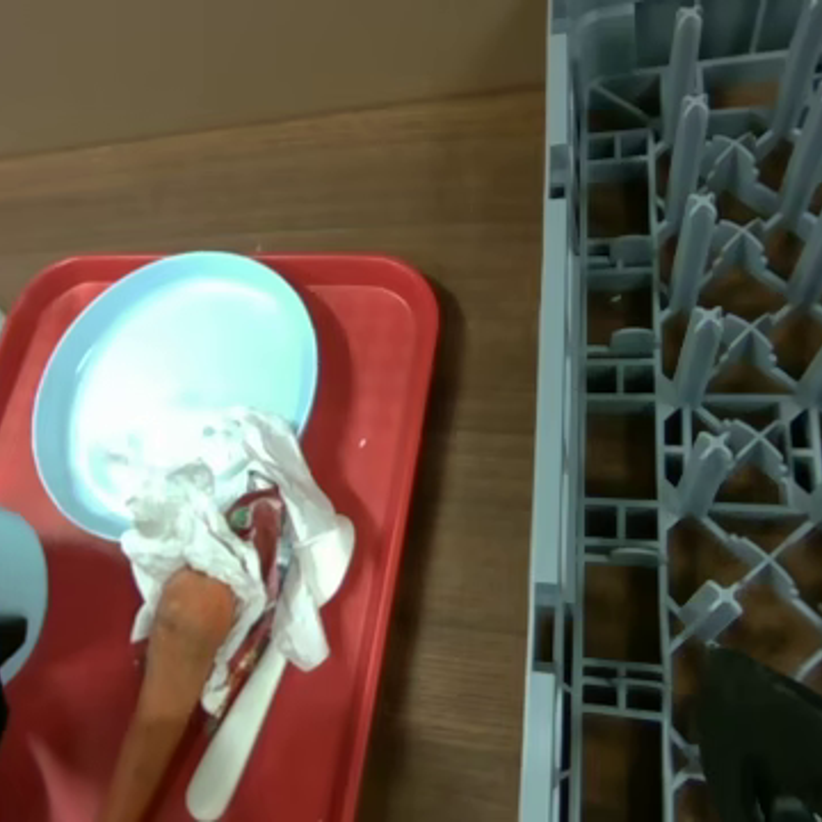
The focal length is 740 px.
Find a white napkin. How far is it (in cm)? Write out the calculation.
Position in the image: (179, 535)
Edge pixels: (171, 471), (295, 666)
Size in the image = √((295 - 171)² + (666 - 471)²) = 231 px
True size ≈ 11.3 cm
Distance = focal length · true size / size in the image = 740 · 11.3 / 231 = 36.2 cm
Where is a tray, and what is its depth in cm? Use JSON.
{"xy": [366, 297], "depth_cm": 43.6}
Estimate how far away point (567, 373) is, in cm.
29.1
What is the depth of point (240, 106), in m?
0.514
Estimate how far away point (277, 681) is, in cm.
35.9
